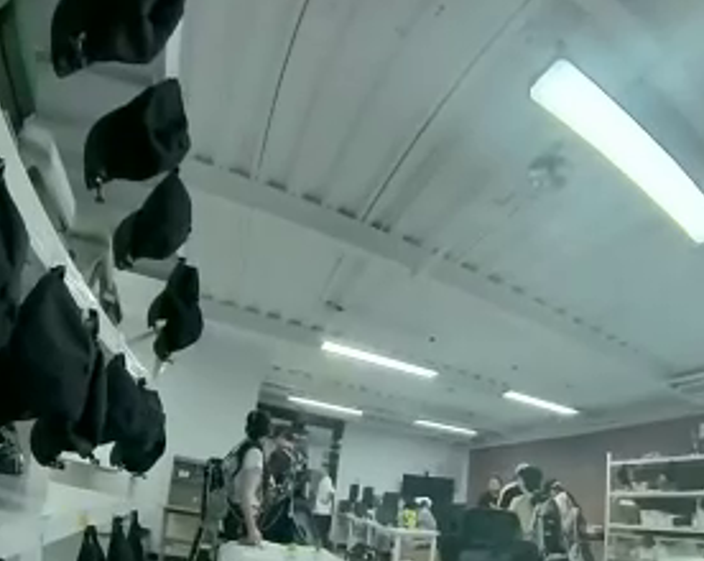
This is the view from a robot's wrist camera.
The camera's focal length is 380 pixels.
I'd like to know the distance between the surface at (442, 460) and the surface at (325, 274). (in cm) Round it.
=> Around 342 cm
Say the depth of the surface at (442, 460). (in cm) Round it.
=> Around 509 cm
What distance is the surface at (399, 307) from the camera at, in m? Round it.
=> Around 3.65 m
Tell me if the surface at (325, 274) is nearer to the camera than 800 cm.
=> Yes
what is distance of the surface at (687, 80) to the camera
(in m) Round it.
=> Around 1.09 m
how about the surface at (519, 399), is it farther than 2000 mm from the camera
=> Yes
